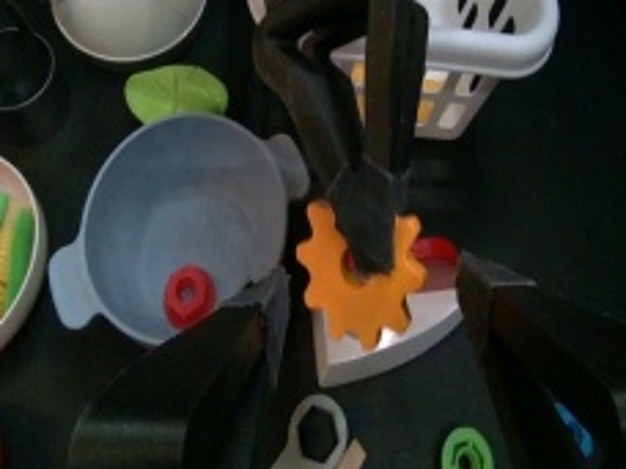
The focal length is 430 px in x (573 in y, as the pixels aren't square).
### Estimate how far from the lens the side handle is.
A: 23.4 cm B: 11.3 cm
A

### How wide does the hand have to open to take the side handle?
A: 3.9 cm B: 15.3 cm C: 7.7 cm D: 1.9 cm
D

